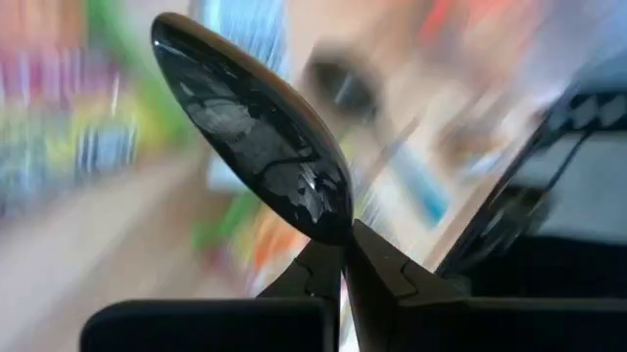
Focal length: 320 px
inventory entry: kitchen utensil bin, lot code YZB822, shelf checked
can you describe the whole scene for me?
dark gripper fingers come in from the bottom, pinching a shiny black oval object that looks like the head of a spoon. behind it is a pale tan surface scattered with colorful items, all out of focus. there's a dark-edged area on the right side.

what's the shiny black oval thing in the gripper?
it looks like the bowl of a black spoon.

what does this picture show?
a black gripper holds up a glossy black spoon-like utensil over a blurry, cluttered surface.

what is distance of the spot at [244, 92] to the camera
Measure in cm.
7.7

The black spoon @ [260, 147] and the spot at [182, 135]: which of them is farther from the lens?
spot at [182, 135]

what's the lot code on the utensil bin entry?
the lot code is YZB822.

